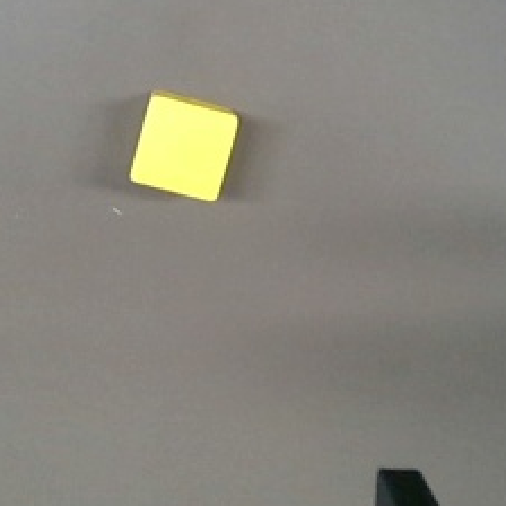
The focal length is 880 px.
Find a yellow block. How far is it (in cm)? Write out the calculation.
Pixel: (186, 136)
Edges: (174, 190), (196, 100)
Span in the image = sqrt((196 - 174)^2 + (190 - 100)^2) = 93 px
Real span ≈ 5.1 cm
Distance from the camera = focal length * real span / span in the image = 880 * 5.1 / 93 = 48.3 cm
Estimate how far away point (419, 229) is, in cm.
53.4
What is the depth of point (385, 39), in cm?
51.8
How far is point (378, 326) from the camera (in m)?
0.544
